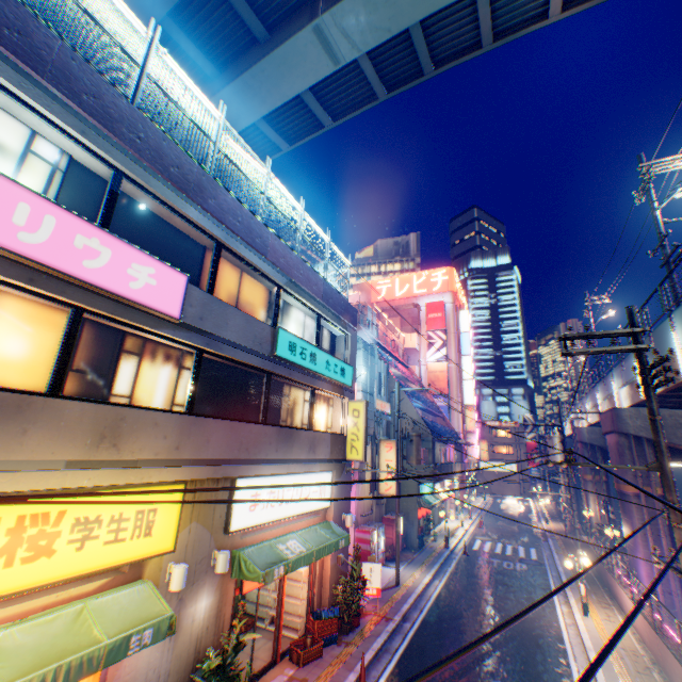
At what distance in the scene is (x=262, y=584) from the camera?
9.68 m

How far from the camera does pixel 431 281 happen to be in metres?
51.5

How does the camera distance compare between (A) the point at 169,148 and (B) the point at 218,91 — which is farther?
(B) the point at 218,91

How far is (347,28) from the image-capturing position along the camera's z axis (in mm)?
14336

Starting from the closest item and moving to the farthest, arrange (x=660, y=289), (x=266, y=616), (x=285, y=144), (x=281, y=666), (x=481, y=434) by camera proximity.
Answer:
(x=281, y=666)
(x=266, y=616)
(x=660, y=289)
(x=285, y=144)
(x=481, y=434)

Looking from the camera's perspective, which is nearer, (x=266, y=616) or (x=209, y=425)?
(x=209, y=425)

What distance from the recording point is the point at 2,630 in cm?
476

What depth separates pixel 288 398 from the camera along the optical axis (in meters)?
12.2

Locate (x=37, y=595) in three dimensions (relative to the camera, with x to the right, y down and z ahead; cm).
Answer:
(-480, 402, 539)

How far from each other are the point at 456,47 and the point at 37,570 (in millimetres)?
23223

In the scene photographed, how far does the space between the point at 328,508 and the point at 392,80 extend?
21.1 meters

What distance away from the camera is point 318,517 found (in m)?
12.7

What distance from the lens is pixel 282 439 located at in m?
10.8

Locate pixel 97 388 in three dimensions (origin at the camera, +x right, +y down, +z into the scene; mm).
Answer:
(-4742, 923, 6641)

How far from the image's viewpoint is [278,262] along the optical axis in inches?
446

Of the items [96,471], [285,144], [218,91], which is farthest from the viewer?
[285,144]

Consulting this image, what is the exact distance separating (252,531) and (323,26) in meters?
19.3

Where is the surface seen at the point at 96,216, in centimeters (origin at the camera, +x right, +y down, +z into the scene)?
(-498, -253, 694)

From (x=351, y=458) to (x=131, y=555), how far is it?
918 centimetres

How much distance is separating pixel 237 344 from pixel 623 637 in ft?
58.0

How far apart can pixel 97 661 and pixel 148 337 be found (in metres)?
5.55

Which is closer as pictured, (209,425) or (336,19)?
(209,425)

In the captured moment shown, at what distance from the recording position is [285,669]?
32.5ft
